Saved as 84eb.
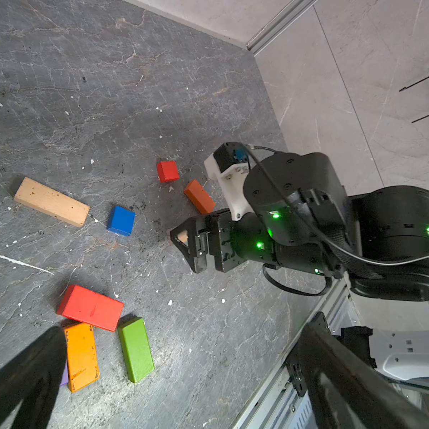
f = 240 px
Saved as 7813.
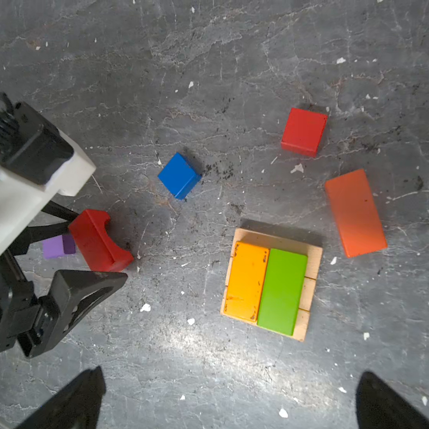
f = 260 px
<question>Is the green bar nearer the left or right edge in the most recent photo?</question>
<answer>right</answer>
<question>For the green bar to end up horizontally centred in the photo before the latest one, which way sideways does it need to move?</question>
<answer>right</answer>
